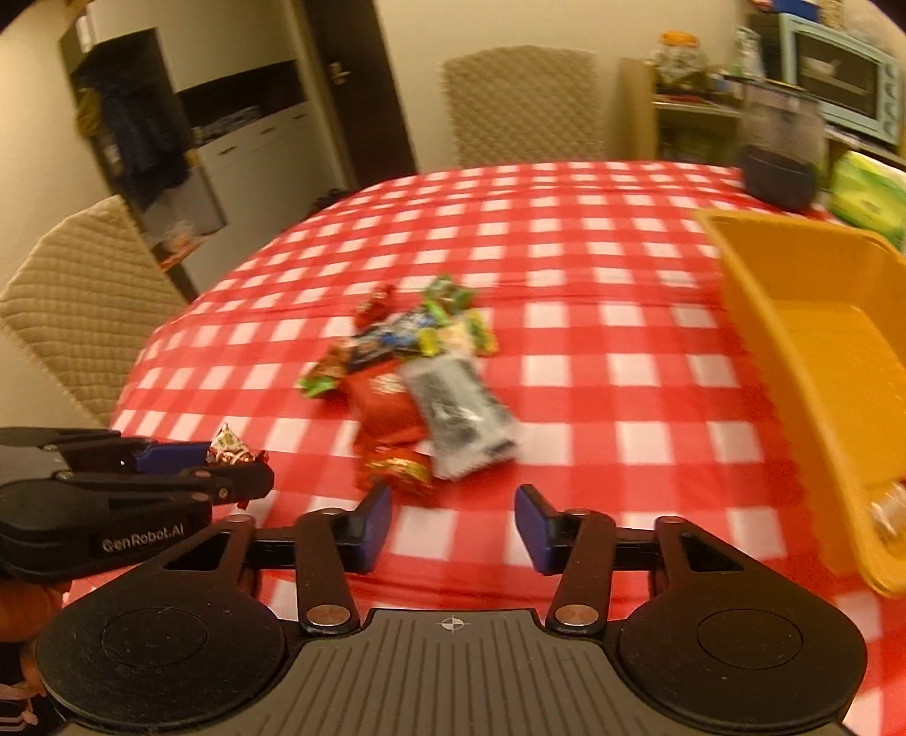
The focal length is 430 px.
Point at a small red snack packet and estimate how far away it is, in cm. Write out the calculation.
Position in the image: (375, 310)
Edges: (356, 329), (395, 287)
Size in the image = sqrt((395 - 356)^2 + (329 - 287)^2) = 57 px
Real size ≈ 4.6 cm
Distance = focal length * real size / size in the image = 430 * 4.6 / 57 = 34.7 cm
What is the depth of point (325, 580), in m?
0.067
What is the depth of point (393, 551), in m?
0.191
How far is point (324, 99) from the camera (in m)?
2.436
